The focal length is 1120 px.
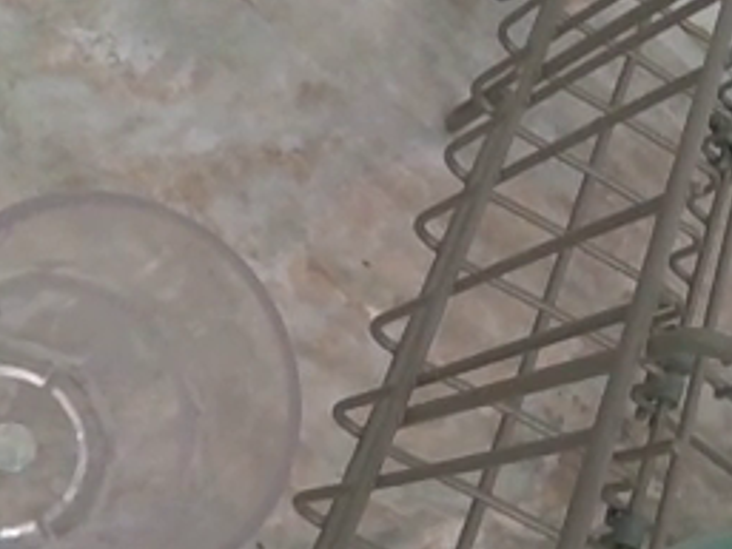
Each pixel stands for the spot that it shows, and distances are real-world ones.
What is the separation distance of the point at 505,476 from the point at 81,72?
193 millimetres

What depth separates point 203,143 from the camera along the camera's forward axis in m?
0.360

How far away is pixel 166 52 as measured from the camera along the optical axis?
36.2 centimetres

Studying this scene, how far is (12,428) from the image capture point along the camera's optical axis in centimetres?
30.1

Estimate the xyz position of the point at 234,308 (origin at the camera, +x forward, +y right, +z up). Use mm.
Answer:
(261, -30, -8)

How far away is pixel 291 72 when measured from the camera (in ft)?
1.270

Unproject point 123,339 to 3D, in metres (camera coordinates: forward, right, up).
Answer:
(0.320, -0.069, -0.019)

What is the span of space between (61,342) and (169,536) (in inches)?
2.43

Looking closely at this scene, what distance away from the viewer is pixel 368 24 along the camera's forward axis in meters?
0.414

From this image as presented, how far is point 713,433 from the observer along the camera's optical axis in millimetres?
451

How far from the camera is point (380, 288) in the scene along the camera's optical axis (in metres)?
0.382

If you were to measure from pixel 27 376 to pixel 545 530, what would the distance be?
16.5 cm

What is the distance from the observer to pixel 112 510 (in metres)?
0.305

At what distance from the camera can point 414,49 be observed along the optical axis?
16.59 inches

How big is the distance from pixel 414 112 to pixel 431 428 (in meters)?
0.117

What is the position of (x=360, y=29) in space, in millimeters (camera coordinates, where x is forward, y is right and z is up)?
(410, -2, 89)

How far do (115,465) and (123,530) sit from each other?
0.018 m
